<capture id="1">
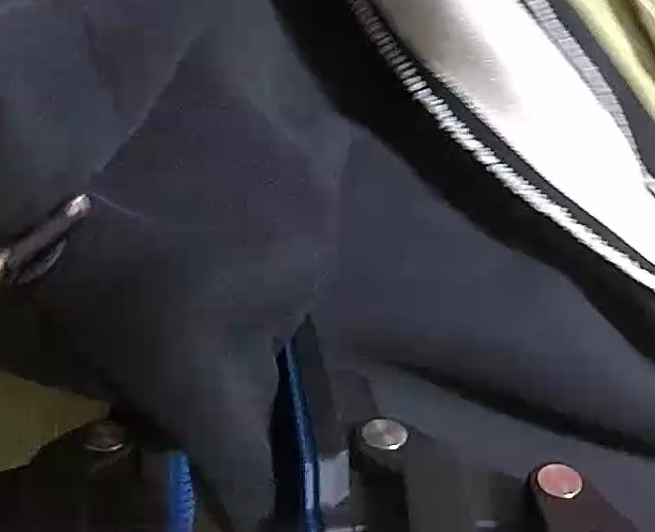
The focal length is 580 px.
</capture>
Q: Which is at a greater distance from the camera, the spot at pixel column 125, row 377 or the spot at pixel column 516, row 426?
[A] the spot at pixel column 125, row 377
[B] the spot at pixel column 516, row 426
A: B
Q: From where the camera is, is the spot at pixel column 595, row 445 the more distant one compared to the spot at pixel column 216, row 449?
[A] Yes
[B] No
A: A
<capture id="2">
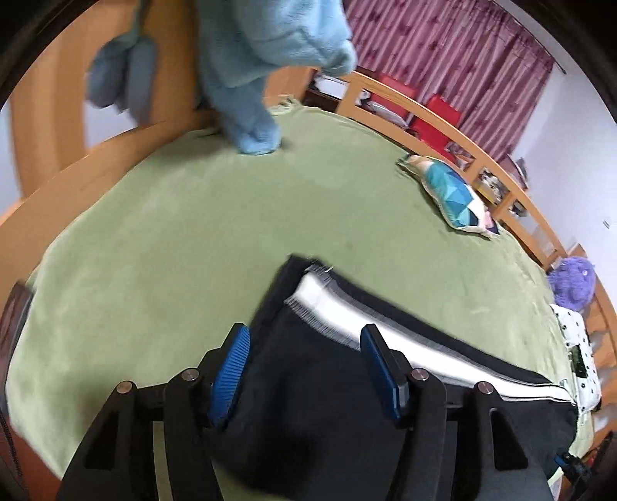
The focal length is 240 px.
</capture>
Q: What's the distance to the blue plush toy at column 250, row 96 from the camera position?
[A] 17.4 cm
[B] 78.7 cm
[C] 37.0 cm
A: C
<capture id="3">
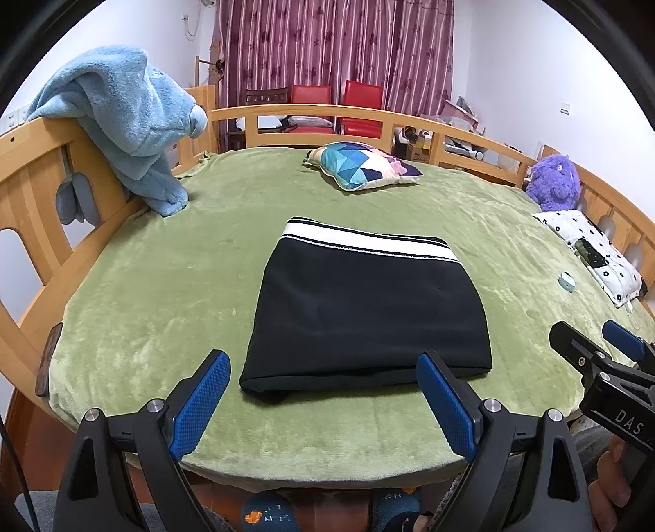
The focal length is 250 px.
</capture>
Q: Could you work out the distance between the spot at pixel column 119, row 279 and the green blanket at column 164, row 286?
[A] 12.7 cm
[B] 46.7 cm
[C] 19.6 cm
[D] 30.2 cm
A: A
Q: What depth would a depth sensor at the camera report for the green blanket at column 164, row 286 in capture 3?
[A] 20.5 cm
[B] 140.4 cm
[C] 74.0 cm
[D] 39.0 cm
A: D
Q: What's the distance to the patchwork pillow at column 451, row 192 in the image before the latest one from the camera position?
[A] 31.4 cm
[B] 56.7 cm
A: B
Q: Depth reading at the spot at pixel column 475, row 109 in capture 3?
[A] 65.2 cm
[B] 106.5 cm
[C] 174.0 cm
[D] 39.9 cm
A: C
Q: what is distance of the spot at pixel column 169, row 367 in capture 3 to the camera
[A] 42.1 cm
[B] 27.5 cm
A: B
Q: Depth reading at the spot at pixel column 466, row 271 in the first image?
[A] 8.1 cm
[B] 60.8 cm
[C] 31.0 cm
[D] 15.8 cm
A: D
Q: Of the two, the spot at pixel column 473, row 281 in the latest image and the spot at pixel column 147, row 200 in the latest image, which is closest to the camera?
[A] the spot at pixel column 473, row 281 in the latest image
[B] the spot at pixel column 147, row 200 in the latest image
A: A
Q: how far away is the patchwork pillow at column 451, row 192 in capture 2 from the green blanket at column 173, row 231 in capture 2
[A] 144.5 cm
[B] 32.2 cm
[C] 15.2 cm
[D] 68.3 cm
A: D
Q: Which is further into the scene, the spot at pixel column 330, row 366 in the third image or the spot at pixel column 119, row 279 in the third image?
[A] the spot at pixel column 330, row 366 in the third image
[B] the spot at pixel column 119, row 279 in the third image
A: B
